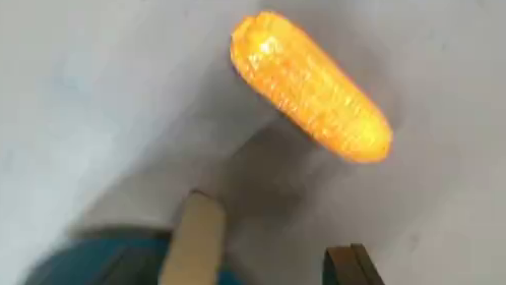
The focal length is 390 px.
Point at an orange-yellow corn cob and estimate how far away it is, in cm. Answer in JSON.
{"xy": [275, 56], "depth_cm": 22.6}
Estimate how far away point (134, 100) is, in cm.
28.5
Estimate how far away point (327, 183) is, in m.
0.31
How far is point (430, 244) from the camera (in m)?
0.33
